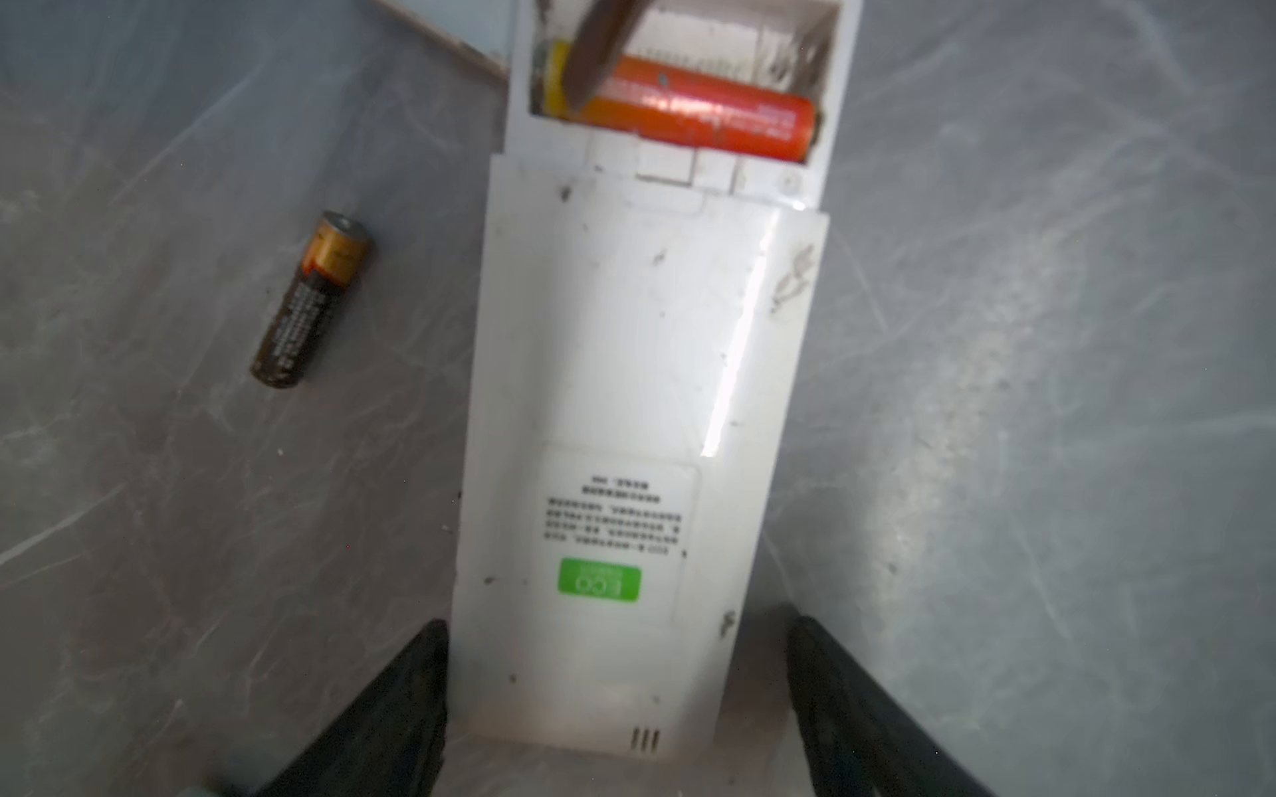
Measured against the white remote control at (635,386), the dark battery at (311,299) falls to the left in the image.
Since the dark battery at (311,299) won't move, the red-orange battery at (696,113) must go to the left in the image to meet it.
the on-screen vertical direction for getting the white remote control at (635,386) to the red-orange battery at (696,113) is up
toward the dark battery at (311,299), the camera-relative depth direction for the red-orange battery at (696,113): farther
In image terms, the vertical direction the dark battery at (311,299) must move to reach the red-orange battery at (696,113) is up.
